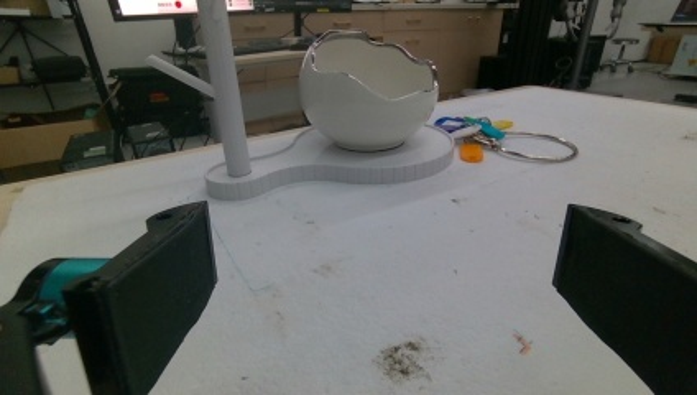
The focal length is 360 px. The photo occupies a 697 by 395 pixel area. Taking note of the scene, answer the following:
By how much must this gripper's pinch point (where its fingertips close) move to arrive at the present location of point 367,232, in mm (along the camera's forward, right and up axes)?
(131, 3, -17)

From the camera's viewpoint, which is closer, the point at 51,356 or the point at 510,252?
the point at 51,356

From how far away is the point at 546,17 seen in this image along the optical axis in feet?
8.17

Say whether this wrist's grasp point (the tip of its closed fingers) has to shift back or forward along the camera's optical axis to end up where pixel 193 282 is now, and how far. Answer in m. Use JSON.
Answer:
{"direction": "back", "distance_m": 0.034}

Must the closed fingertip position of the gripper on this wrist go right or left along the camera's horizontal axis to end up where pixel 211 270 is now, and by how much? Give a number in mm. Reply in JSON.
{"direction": "left", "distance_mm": 44}

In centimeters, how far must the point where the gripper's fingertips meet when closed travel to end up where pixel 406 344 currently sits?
7.8

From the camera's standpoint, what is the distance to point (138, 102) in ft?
7.50

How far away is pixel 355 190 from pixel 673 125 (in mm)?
431

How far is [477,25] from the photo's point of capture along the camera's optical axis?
3077mm

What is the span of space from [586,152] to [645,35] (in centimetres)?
492.0

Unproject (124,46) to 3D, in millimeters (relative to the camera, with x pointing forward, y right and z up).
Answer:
(2512, -1595, 1069)

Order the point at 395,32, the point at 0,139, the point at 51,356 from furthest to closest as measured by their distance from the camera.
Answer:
the point at 395,32 > the point at 0,139 > the point at 51,356

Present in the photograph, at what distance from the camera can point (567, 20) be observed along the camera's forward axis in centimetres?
308.3

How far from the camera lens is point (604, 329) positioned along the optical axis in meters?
0.08

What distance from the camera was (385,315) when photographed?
0.18 meters

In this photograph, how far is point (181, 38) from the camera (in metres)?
1.58

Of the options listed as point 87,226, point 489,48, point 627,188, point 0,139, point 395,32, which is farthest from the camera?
point 489,48

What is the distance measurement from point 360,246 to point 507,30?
357.2 centimetres

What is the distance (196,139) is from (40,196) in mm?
2396

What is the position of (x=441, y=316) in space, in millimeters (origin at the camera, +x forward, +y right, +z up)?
(175, 46, -59)

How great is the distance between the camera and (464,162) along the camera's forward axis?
0.35 metres

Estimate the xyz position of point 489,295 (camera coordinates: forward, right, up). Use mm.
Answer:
(188, 74, -52)

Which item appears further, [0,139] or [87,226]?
[0,139]

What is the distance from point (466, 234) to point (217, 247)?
16.5 cm

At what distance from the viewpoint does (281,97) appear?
2.00 meters

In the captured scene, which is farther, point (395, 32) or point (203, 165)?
point (395, 32)
